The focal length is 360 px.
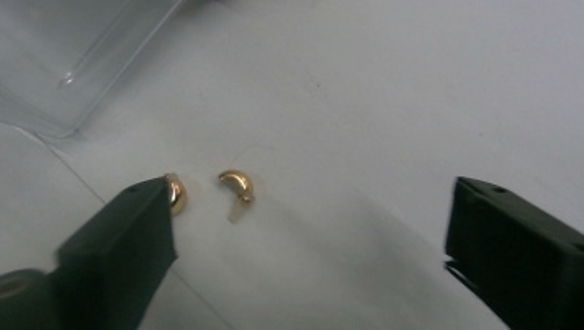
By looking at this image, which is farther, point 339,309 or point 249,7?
point 249,7

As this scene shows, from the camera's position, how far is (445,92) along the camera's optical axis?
143 millimetres

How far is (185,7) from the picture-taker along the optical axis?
0.151 m

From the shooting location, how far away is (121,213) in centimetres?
7.1

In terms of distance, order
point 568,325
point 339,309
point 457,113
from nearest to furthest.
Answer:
point 568,325 < point 339,309 < point 457,113

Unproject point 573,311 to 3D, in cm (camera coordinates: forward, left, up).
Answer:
(6.4, -5.0, -2.6)

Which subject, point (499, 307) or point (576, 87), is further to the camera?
point (576, 87)

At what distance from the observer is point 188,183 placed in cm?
12.5

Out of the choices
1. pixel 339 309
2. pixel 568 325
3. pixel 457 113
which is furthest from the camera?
pixel 457 113

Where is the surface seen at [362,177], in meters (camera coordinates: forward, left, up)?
(0.129, -0.025, -0.005)

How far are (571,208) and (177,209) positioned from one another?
0.139 meters

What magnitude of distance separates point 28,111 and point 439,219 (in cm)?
15.7

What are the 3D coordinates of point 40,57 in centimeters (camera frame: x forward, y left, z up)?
(13.9, 10.1, 4.3)

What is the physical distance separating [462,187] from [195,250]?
83 millimetres

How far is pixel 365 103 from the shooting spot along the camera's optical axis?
0.140 metres

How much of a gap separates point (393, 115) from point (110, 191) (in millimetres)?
108

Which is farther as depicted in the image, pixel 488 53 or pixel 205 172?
pixel 488 53

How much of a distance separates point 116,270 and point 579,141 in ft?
0.534

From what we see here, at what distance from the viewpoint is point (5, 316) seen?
0.049 meters

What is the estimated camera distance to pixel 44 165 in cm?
12.5

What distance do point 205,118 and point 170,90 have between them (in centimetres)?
1.8

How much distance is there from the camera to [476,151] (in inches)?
5.33

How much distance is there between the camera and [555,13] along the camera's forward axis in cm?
15.9
